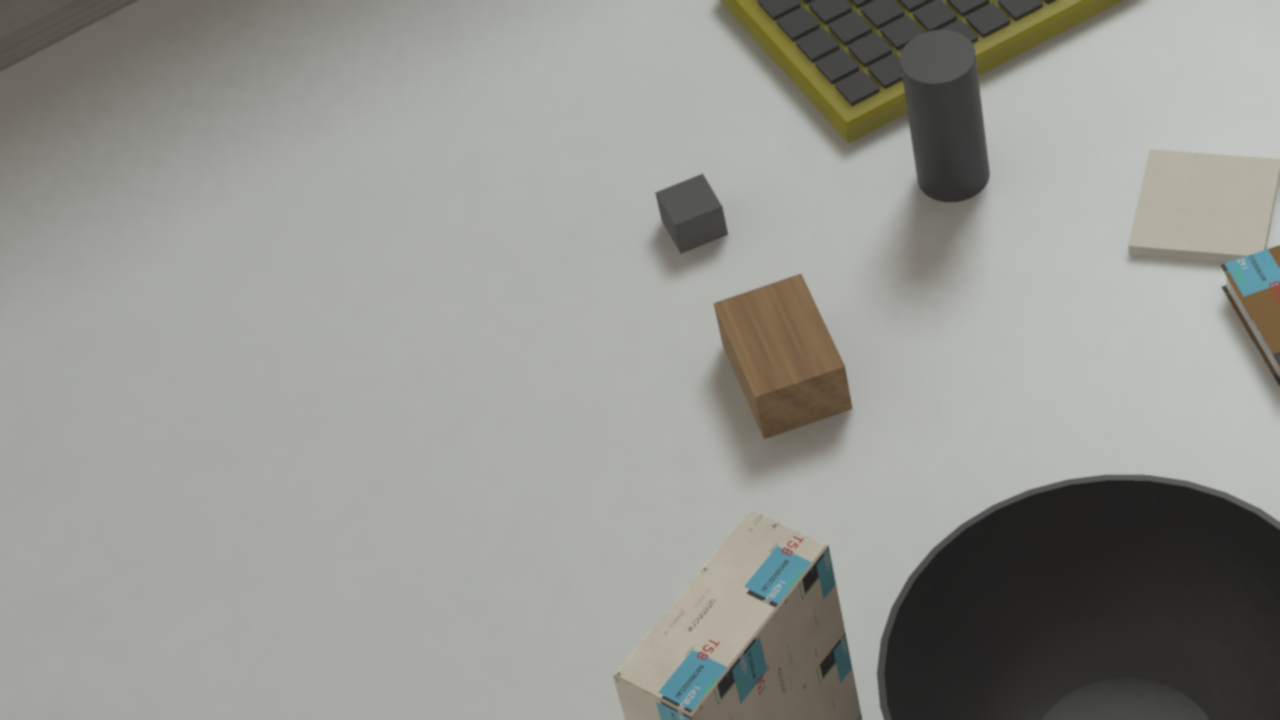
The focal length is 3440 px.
Depth estimate for the surface at (687, 366), please. Measure in feet. Roughly is fine. Number only.
=> 5
Would the block at pixel (783, 356) be more than 11 feet from the camera in this shot?
=> nope
Find the depth of the cylinder at pixel (945, 115). Measure in feet. Roughly is fine. Number only.
=> 5
whats closer to the camera the surface at (1086, 628) or the surface at (479, 130)
=> surface at (1086, 628)
Range to the tile at pixel (1204, 206) in feet? Roughly is fine. Number only.
=> 5
